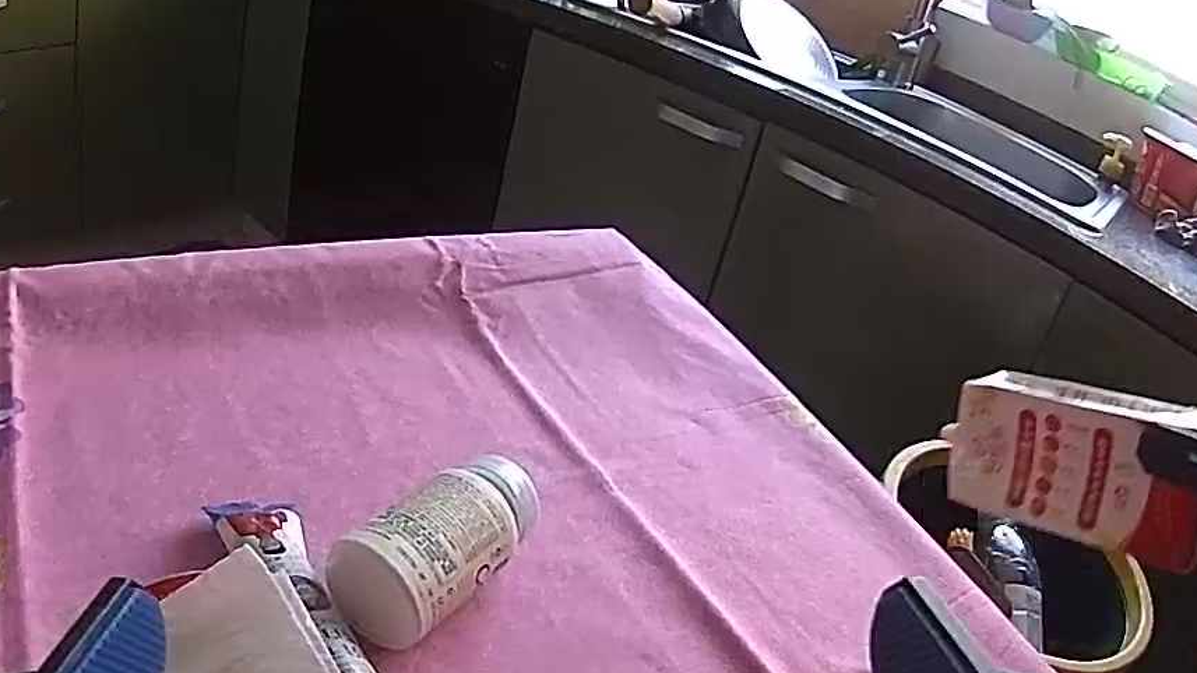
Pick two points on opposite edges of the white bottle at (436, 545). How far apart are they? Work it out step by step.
True span ≈ 4.4 cm
Edges: (400, 501), (474, 592)
Apparent span = √((474 - 400)² + (592 - 501)²) = 117 px
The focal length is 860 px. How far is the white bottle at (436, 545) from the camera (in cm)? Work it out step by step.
Distance = focal length · true span / apparent span = 860 · 4.4 / 117 = 32.3 cm
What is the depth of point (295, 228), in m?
1.837
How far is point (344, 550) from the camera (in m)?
0.297
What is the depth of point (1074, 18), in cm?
117.3
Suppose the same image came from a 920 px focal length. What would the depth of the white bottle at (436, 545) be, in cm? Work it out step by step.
Distance = focal length · true span / apparent span = 920 · 4.4 / 117 = 34.6 cm
